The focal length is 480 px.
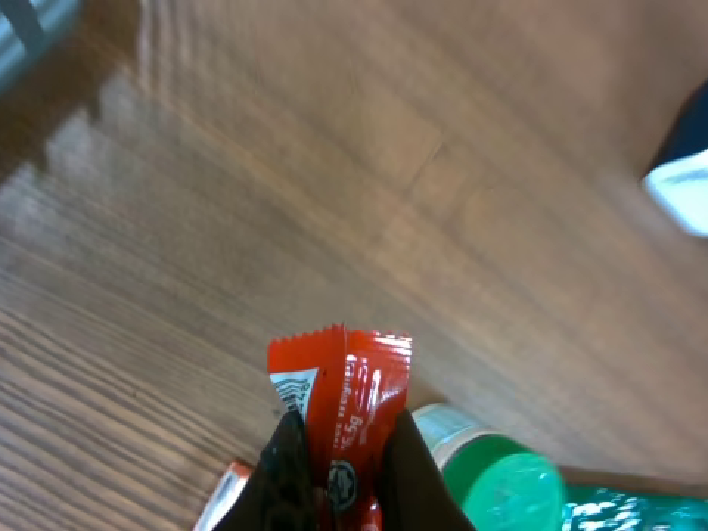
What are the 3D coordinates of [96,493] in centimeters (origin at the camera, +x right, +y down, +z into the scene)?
(-13.2, 11.7, 24.1)

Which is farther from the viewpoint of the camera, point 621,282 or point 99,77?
point 621,282

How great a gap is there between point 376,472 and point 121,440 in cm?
21.9

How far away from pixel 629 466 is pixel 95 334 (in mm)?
391

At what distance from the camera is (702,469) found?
15.90 inches

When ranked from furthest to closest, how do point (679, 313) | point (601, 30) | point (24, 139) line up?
1. point (679, 313)
2. point (601, 30)
3. point (24, 139)

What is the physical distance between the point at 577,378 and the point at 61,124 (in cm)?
36.4

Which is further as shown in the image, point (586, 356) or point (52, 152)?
point (586, 356)

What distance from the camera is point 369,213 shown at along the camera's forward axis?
0.950ft

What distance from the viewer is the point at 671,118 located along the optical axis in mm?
378

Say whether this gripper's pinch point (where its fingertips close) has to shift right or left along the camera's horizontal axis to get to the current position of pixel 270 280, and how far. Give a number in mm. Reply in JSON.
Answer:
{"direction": "left", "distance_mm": 45}

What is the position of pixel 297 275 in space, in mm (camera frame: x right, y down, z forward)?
(-33, 6, 275)

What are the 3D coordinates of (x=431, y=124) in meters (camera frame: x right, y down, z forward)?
(0.049, -0.089, 0.303)

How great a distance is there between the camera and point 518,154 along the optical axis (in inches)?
12.89

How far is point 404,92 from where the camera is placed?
296 mm

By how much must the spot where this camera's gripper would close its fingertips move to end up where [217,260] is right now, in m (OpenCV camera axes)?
(-0.073, -0.037, 0.165)

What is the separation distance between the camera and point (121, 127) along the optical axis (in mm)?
241

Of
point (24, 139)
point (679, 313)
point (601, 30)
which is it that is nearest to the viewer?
point (24, 139)

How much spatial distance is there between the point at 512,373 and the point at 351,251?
0.145 metres

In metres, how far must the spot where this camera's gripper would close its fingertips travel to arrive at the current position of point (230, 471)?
0.198

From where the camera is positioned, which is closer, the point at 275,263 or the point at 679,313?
the point at 275,263

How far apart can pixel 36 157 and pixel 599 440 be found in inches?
16.10

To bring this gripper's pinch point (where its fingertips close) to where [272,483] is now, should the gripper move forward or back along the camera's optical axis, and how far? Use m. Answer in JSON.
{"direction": "back", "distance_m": 0.029}

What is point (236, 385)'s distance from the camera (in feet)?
0.870

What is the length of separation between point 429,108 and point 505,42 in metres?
0.076

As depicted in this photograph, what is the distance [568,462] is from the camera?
1.152ft

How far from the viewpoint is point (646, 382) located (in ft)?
1.237
